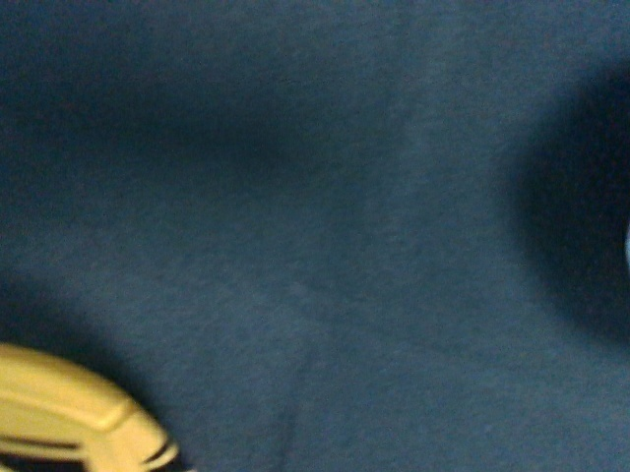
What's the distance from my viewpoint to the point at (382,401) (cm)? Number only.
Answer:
23.3
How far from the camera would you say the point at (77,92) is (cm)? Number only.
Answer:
23.3
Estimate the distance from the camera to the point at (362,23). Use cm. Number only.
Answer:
23.1
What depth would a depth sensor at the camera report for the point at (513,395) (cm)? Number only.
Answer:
23.1
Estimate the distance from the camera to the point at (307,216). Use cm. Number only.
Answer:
23.2
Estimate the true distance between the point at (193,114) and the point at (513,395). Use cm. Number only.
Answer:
16.4
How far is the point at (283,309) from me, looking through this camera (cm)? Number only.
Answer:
23.2
